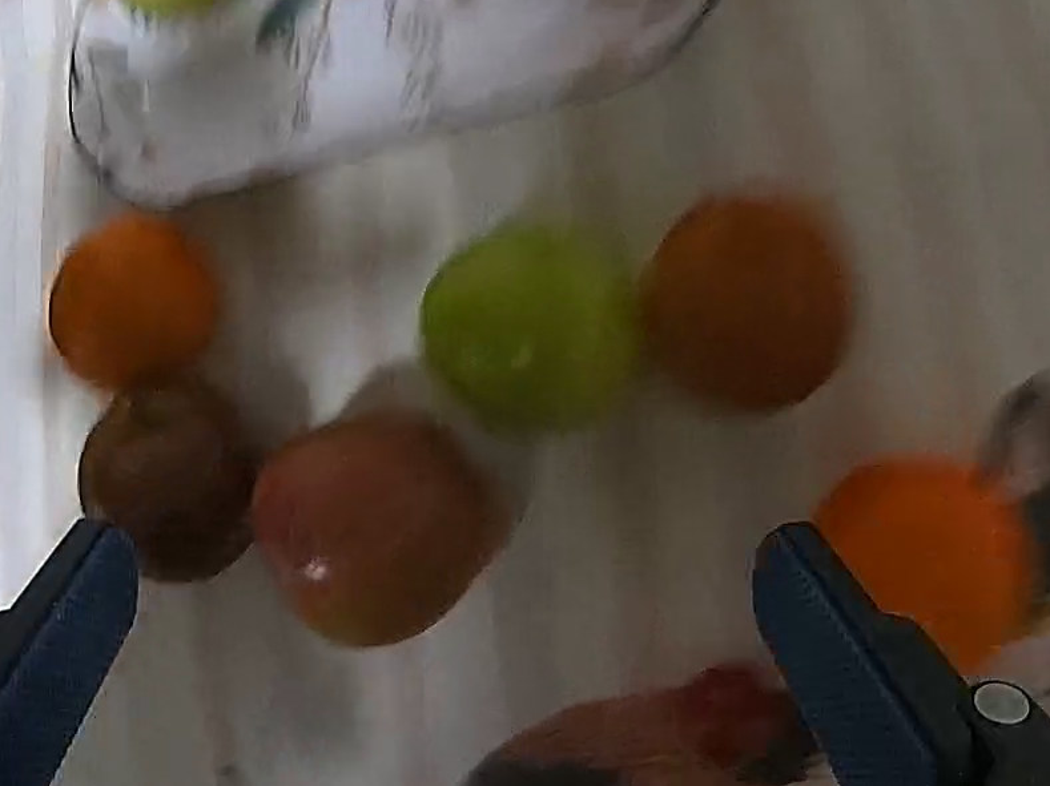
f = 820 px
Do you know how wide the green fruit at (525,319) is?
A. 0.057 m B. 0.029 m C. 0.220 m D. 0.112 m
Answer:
A
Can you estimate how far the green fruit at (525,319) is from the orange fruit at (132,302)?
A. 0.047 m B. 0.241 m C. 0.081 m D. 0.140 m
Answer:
D
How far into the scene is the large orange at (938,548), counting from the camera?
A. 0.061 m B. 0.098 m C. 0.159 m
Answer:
C
